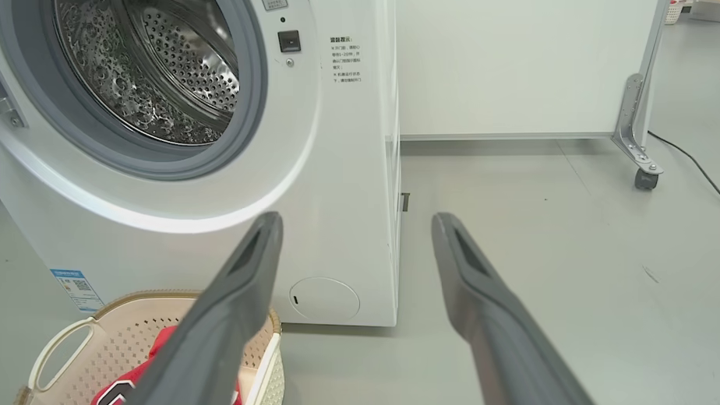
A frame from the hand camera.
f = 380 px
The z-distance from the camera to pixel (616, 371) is 54.0 centimetres.
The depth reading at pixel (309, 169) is 45.7 centimetres.
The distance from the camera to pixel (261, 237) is 9.6 centimetres.
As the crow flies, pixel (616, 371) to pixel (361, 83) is 53.6 centimetres.
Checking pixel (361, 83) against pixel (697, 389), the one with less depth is pixel (361, 83).
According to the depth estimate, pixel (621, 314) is 62.5 centimetres from the camera.
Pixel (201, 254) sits 54.3 centimetres from the camera.
